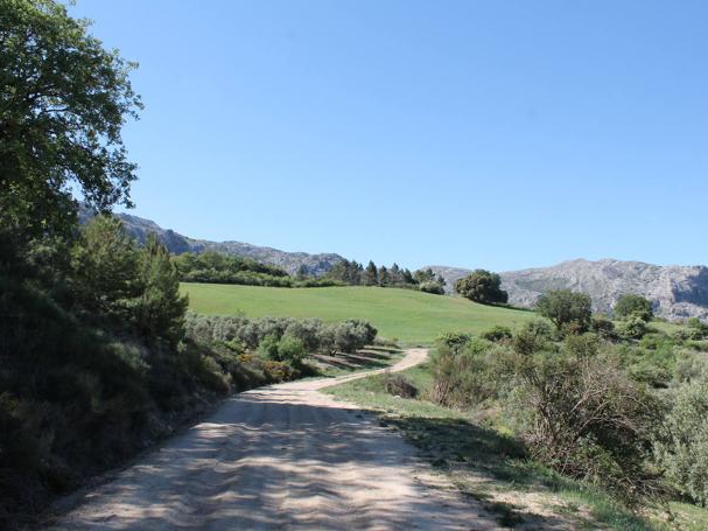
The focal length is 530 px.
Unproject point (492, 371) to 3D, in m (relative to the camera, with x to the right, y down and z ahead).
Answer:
(4.62, 3.53, 17.52)

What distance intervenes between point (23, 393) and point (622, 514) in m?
10.4

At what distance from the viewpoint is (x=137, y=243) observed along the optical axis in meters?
27.2

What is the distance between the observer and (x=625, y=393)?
1395cm

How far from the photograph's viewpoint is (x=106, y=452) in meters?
10.4

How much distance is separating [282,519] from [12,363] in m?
7.14

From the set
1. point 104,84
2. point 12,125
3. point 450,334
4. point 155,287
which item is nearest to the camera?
point 12,125

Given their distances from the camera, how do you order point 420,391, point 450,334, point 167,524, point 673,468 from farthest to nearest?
point 450,334, point 420,391, point 673,468, point 167,524

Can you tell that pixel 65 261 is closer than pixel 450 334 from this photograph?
Yes

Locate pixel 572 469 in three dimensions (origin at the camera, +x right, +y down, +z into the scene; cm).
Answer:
(561, 525, 1355)

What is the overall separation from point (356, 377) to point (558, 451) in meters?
30.0

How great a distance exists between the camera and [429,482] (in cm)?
875

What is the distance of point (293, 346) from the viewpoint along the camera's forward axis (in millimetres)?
48574

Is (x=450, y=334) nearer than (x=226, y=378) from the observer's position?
No

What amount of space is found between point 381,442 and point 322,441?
1.42 m

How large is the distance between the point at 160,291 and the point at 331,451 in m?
17.5

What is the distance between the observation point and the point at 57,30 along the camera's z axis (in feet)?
43.1

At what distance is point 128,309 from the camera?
79.5ft

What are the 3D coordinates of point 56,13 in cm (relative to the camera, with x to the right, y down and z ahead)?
(-781, -661, 1378)

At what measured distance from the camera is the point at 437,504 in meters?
7.42

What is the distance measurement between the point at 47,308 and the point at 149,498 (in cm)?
897

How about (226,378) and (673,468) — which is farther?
(226,378)

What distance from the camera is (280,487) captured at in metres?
8.24
